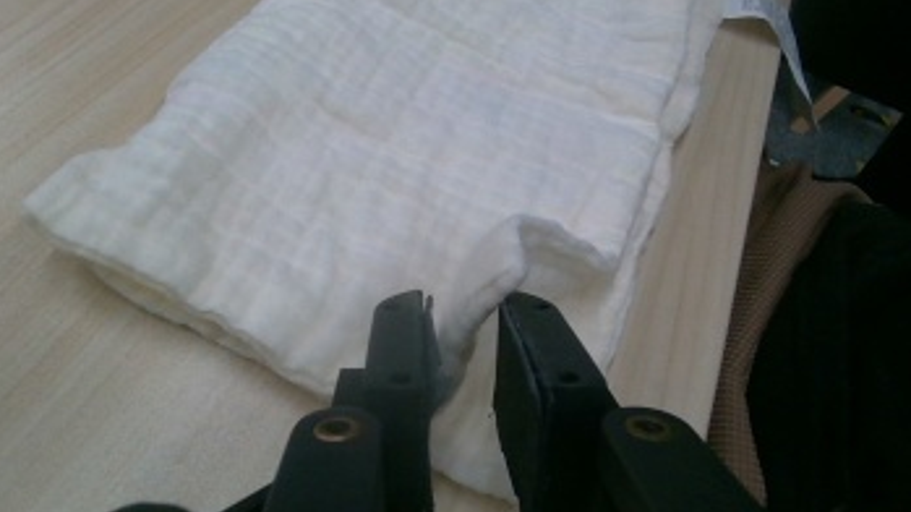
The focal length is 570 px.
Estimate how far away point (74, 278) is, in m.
0.136
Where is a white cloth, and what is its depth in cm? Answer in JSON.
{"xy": [408, 139], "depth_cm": 17.2}
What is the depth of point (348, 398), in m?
0.083
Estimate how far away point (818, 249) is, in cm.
27.7
